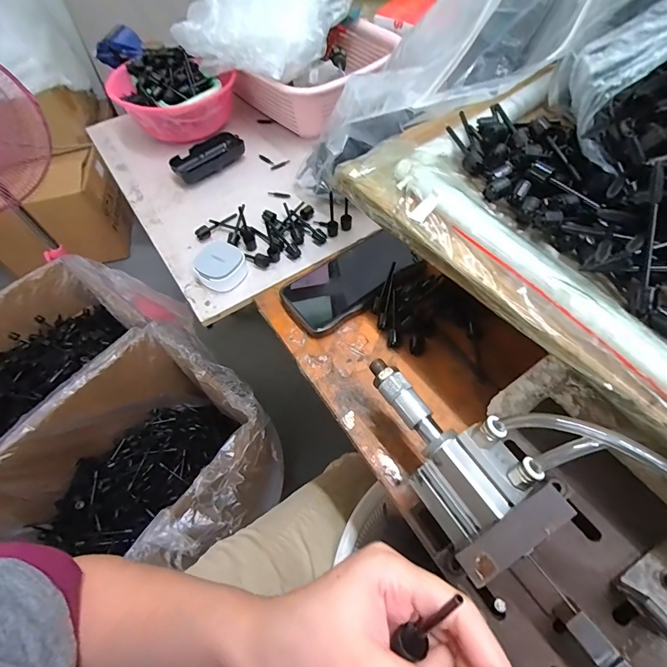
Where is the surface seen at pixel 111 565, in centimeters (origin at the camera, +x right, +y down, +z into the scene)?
(-15.7, 16.4, 26.5)

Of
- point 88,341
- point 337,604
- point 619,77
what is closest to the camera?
point 337,604

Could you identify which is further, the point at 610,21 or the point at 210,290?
the point at 210,290

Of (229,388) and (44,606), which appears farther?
(229,388)

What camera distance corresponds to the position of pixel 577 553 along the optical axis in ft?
0.85

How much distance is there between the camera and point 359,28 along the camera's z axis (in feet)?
2.09

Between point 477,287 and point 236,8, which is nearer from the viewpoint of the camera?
point 477,287

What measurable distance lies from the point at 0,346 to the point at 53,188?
54.6 cm

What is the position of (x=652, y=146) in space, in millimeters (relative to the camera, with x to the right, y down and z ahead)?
(215, -126, 253)

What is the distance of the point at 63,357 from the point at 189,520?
1.626ft

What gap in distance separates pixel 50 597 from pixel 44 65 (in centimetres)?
161.3

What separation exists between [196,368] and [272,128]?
0.43m

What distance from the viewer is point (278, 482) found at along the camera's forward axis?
69.6cm

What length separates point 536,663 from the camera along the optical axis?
0.799 feet

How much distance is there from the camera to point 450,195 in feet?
0.96

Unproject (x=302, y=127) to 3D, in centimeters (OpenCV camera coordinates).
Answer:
(-4.9, -32.6, 59.3)

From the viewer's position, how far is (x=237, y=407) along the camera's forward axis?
0.64 metres

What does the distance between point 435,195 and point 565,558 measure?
0.28m

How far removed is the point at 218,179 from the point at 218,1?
0.21 metres

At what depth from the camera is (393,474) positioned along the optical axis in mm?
331

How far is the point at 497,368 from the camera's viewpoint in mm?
368

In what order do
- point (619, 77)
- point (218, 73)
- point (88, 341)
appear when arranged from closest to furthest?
1. point (619, 77)
2. point (218, 73)
3. point (88, 341)

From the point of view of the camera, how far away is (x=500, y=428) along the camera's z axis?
240mm
